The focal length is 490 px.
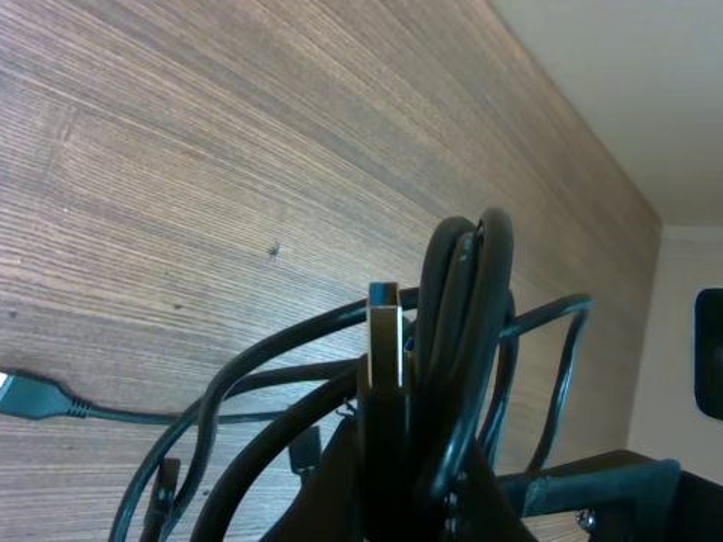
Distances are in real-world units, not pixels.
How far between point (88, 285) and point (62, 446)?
8.6 centimetres

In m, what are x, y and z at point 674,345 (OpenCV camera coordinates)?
(0.552, 0.132, 0.813)

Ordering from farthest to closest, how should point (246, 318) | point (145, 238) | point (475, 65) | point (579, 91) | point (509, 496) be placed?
point (579, 91)
point (475, 65)
point (246, 318)
point (145, 238)
point (509, 496)

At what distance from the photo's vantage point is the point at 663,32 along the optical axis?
1.513 ft

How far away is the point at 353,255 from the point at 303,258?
0.155ft

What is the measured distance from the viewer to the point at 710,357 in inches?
5.50

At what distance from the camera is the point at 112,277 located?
28.1cm

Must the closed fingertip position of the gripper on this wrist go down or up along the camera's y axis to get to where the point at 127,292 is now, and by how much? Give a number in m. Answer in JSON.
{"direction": "up", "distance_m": 0.022}

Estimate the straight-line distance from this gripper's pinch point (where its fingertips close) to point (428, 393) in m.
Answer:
0.022

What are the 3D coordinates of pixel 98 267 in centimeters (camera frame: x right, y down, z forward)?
(-14.1, -0.2, 27.6)

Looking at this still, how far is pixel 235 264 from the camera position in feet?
1.074

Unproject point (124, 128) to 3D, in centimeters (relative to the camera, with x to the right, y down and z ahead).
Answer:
(-13.0, -7.8, 28.0)

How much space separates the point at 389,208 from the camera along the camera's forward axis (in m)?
0.415

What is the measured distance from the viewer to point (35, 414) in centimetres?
26.0

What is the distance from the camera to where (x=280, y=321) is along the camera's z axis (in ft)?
1.155

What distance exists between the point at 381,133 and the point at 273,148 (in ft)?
0.341

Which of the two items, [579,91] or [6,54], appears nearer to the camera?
[6,54]

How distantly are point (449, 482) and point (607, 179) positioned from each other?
74.7cm

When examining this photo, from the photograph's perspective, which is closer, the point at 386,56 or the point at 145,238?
the point at 145,238

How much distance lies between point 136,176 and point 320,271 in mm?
139

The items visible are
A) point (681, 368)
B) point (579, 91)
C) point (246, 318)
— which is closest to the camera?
point (246, 318)

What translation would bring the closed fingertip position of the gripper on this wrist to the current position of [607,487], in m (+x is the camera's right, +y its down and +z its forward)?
(0.063, 0.028, 0.038)

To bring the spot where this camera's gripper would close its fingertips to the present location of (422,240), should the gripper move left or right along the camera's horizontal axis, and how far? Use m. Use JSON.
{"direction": "right", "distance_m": 0.049}

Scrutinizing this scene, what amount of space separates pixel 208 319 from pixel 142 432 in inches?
2.93

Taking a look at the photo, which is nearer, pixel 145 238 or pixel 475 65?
pixel 145 238

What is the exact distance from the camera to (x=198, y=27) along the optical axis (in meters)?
0.303

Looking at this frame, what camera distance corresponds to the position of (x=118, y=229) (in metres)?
0.281
